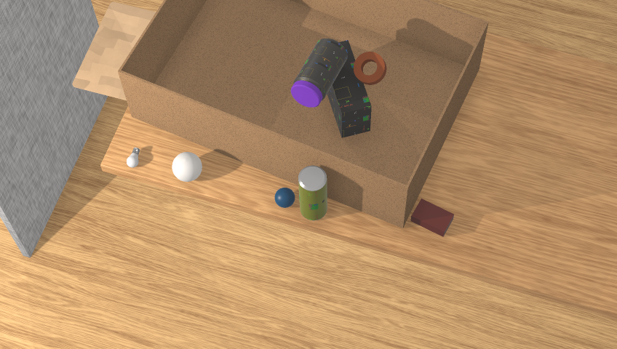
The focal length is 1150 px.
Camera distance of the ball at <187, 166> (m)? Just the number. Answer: 2.22
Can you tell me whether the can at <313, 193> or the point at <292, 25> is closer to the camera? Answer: can at <313, 193>
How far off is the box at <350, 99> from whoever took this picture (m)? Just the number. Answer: 2.23
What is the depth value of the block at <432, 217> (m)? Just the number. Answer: 2.20
